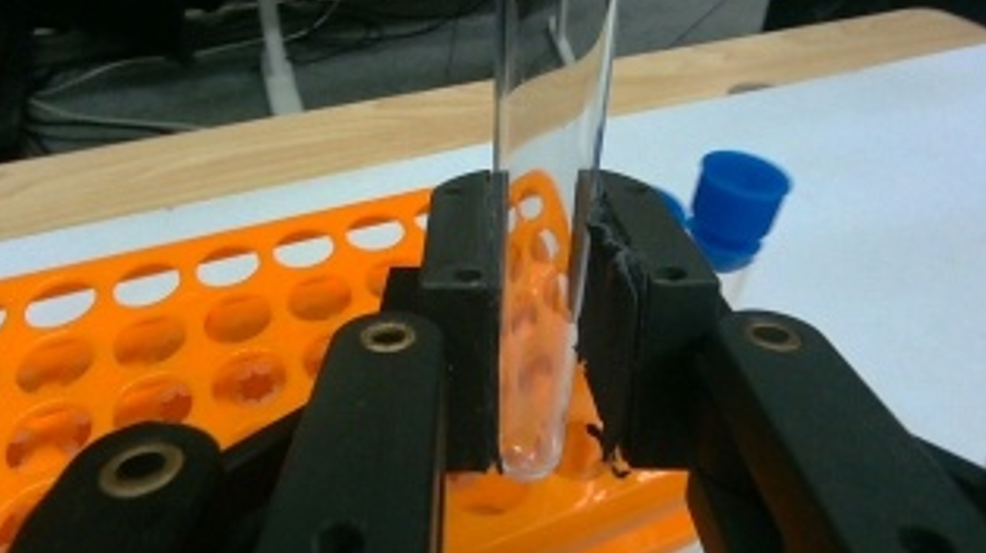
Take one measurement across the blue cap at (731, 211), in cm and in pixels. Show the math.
True size ≈ 1.5 cm
Endpoints: (695, 194), (769, 229)
Apparent size = √((769 − 695)² + (229 − 194)²) = 82 px
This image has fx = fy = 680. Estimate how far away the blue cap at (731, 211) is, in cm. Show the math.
Depth = focal length × true size / apparent size = 680 × 1.5 / 82 = 12.4 cm
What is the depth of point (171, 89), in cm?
163.8
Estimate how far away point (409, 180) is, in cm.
31.9
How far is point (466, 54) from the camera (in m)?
1.793
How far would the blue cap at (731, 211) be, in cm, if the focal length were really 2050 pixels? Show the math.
Depth = focal length × true size / apparent size = 2050 × 1.5 / 82 = 37.5 cm
